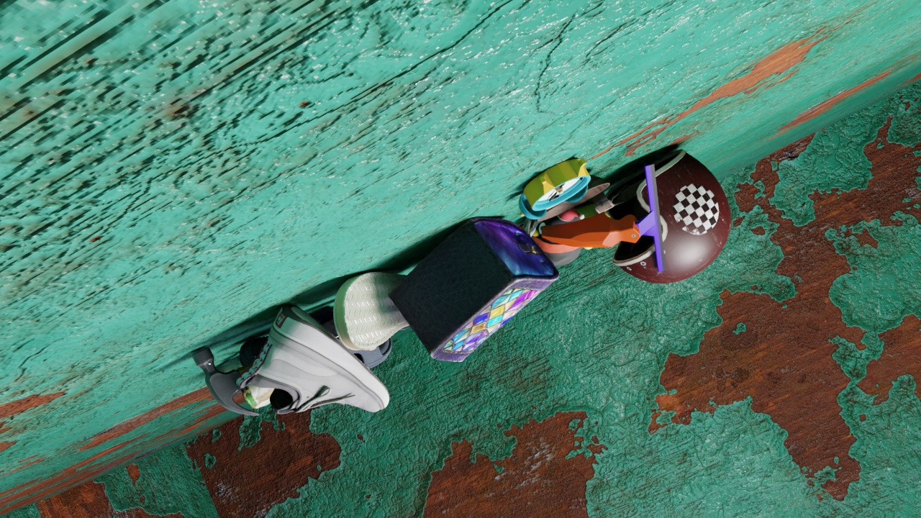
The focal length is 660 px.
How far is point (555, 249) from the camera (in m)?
1.10
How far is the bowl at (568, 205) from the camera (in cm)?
98.8
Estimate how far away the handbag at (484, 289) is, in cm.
99.1
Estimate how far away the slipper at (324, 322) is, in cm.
106.6
